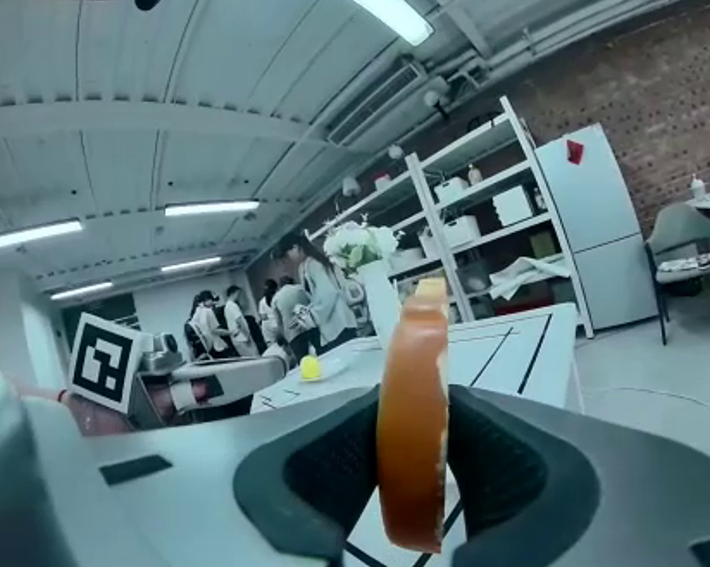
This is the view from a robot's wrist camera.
Measured from the camera, the point at (259, 288) is 590 cm away.
Of the two, the point at (600, 80) and the slice seen at (414, 412), the farther is the point at (600, 80).
From the look of it, the point at (205, 171) is 299 cm from the camera.
Of the point at (240, 249) and the point at (609, 335), the one with the larger depth is the point at (240, 249).
The depth of the point at (517, 161) is 203 cm.
The estimated distance from the point at (249, 61) to the slice seen at (414, 412) is 253 cm.
The estimated depth of the point at (249, 61) from the camera is 165 cm.
